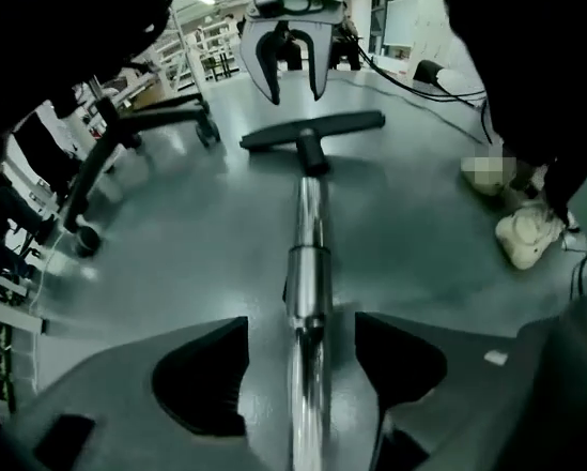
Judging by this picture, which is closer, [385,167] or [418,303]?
[418,303]

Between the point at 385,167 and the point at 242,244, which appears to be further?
the point at 385,167

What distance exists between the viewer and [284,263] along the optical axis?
0.179m

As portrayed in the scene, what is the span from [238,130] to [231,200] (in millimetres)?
280

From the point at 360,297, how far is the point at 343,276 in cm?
2.8

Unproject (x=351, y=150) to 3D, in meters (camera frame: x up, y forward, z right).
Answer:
(0.167, 0.286, 0.112)

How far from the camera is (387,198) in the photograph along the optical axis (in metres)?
0.216

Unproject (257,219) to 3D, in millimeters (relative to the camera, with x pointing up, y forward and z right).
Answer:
(21, 216, -49)

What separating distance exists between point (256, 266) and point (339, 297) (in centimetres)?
9.8

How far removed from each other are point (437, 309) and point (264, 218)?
0.778 feet

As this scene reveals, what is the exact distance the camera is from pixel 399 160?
26.2 centimetres

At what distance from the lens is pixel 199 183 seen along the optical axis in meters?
0.280

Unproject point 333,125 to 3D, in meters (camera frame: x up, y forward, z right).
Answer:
(0.197, 0.254, 0.070)

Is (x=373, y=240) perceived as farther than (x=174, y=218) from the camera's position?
No

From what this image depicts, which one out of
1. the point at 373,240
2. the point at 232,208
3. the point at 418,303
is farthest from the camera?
the point at 232,208

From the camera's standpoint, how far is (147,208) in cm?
27.0

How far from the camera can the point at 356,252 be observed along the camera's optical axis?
0.178 m

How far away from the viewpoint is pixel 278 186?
247 mm

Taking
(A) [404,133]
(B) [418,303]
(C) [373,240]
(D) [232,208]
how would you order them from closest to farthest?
(B) [418,303], (C) [373,240], (D) [232,208], (A) [404,133]

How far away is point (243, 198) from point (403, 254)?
23.5cm

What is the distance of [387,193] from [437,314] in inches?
6.97

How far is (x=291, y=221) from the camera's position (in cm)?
21.0

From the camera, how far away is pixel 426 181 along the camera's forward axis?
0.751ft
